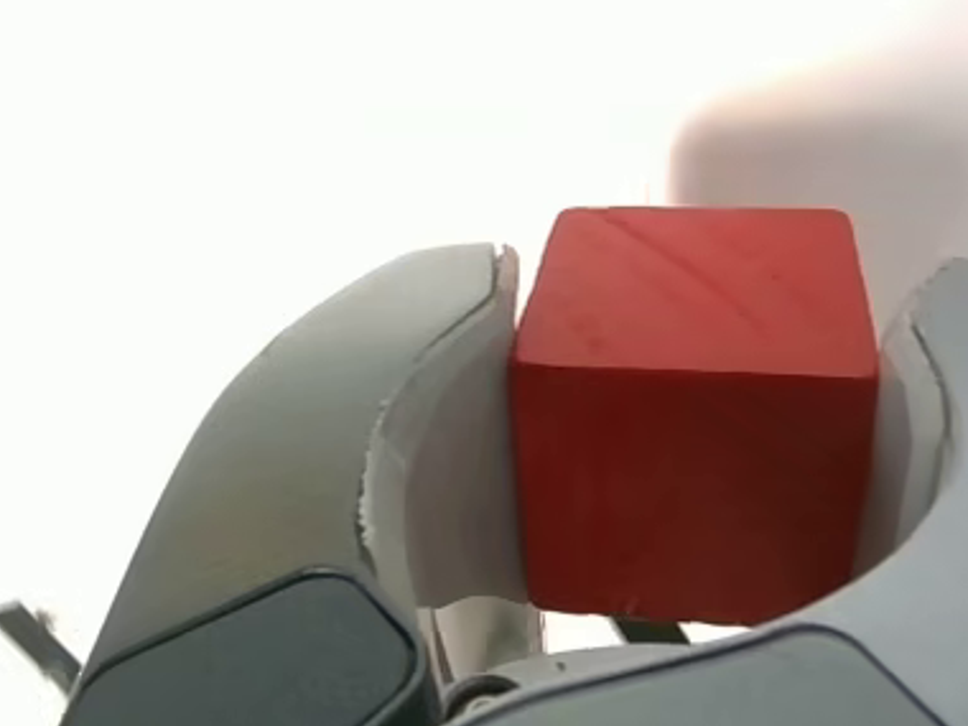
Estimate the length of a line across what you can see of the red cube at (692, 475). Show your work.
Physical size ≈ 5.2 cm
Edge pixels: (692, 210), (692, 620)
Size in the image = 620 − 210 = 410 px
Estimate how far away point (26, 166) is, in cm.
22.5
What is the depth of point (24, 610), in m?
0.312
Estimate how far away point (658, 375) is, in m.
0.106
